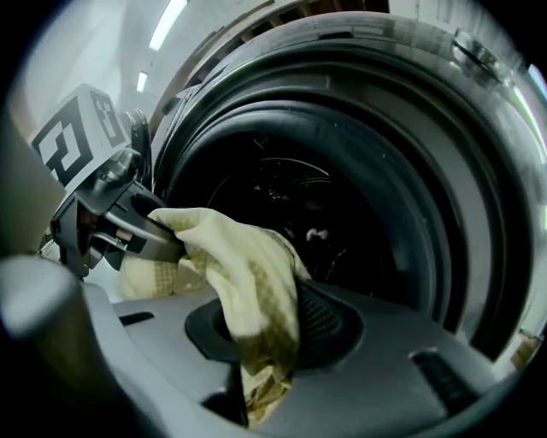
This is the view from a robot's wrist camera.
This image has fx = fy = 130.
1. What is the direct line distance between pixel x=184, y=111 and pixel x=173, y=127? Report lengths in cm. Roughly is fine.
9 centimeters.
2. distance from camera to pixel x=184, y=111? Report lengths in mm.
423 millimeters.
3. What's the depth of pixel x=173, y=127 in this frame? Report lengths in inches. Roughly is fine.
17 inches.
